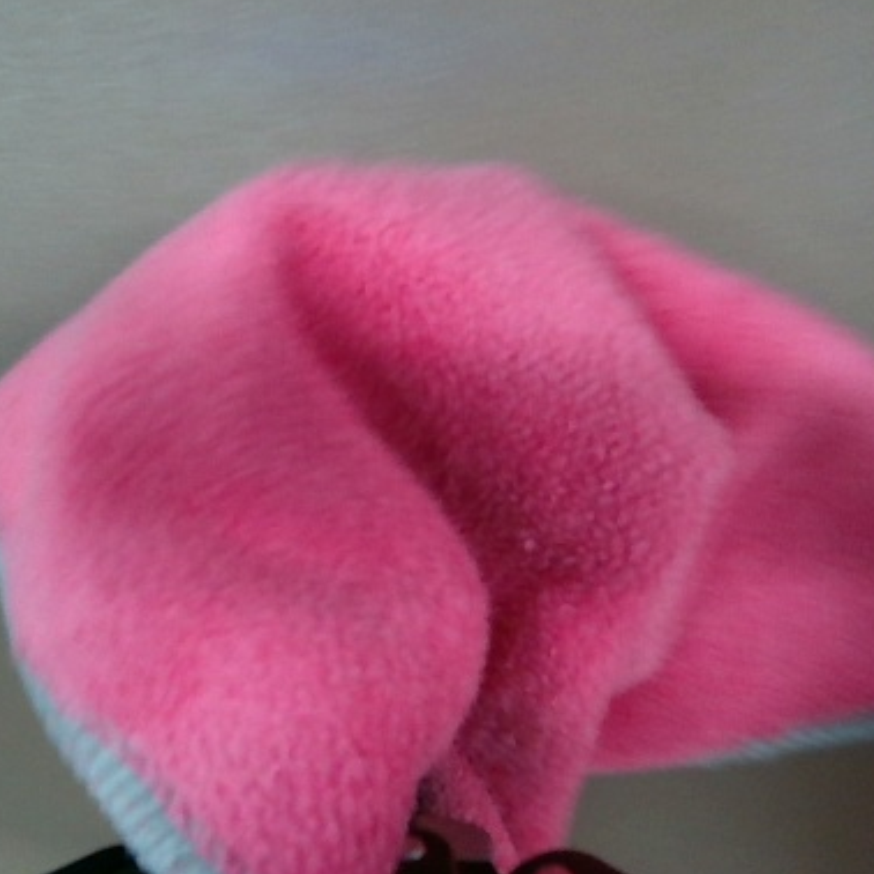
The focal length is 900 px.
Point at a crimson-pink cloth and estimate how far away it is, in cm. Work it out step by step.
Pixel: (424, 489)
Opposite edges: (317, 164), (575, 798)
Apparent size = √((575 − 317)² + (798 − 164)²) = 684 px
Actual size ≈ 11.4 cm
Distance from the camera = focal length × actual size ÷ apparent size = 900 × 11.4 ÷ 684 = 15.0 cm
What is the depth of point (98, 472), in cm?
12.6
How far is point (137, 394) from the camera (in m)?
0.131
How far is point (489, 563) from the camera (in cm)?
14.1
